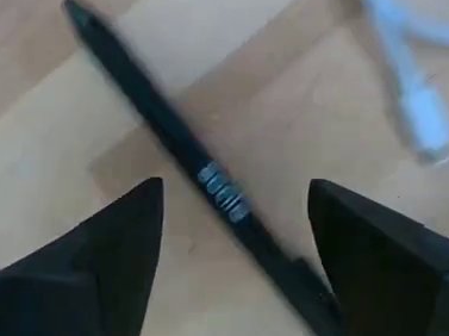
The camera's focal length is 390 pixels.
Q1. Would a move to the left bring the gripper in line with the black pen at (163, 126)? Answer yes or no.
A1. Yes.

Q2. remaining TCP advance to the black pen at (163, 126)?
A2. 0.4 in.

